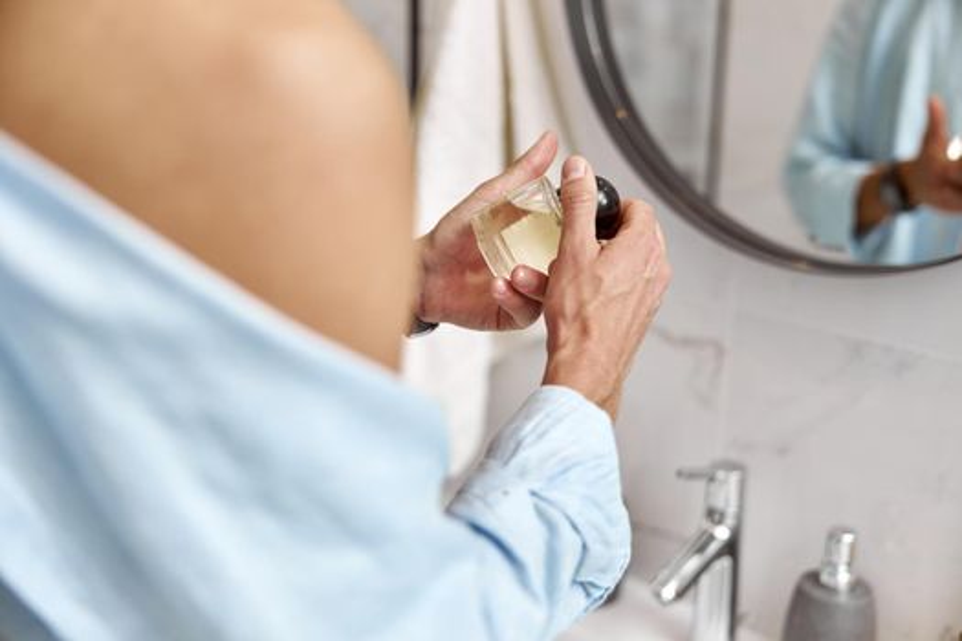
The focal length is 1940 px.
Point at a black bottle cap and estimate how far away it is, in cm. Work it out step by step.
Pixel: (605, 209)
Opposite edges: (603, 178), (609, 239)
Size in the image = √((609 − 603)² + (239 − 178)²) = 61 px
Actual size ≈ 4.0 cm
Depth = focal length × actual size / size in the image = 1940 × 4.0 / 61 = 127.2 cm
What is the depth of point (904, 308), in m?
1.49
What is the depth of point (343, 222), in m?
0.95
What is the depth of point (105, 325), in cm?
93.6
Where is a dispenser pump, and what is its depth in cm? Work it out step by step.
Pixel: (838, 559)
Opposite edges: (836, 590), (841, 528)
Size in the image = √((841 − 836)² + (590 − 528)²) = 62 px
Actual size ≈ 4.9 cm
Depth = focal length × actual size / size in the image = 1940 × 4.9 / 62 = 153.3 cm
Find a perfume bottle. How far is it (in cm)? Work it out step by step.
Pixel: (535, 226)
Opposite edges: (479, 244), (620, 198)
Size in the image = √((620 − 479)² + (244 − 198)²) = 148 px
Actual size ≈ 10.0 cm
Depth = focal length × actual size / size in the image = 1940 × 10.0 / 148 = 131.1 cm
